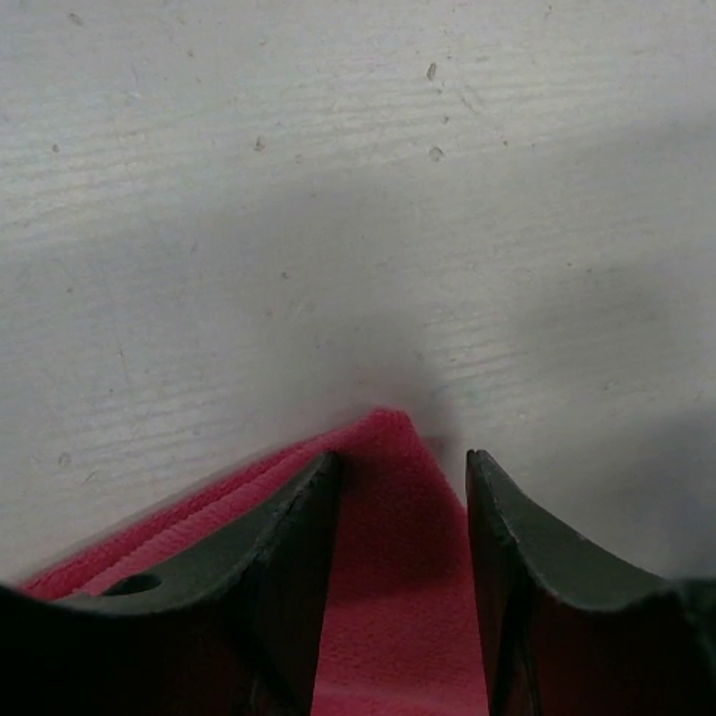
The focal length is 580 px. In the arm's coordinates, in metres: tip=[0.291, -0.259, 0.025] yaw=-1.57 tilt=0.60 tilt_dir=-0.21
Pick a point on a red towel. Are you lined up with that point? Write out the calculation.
Red towel: at (402, 637)
Going straight down, the gripper lands at: (401, 447)
Offset right in the picture ≈ -0.001 m
Offset up in the picture ≈ -0.058 m
Picture right, in the arm's axes = (cos(yaw), sin(yaw)) = (cos(-1.57), sin(-1.57)) = (0.001, -1.000)
Picture up, in the arm's axes = (-sin(yaw), cos(yaw)) = (1.000, 0.001)
Move = offset right · picture right + offset up · picture up = -0.001 · (0.001, -1.000) + (-0.058) · (1.000, 0.001) = (-0.058, 0.001) m
Goal = tip + move = (0.291, -0.259) + (-0.058, 0.001) = (0.233, -0.258) m
Distance to move = √((-0.058)² + 0.001²) = 0.058 m
Lined up (within 0.02 m)? 0.058 ≥ 0.02, so no
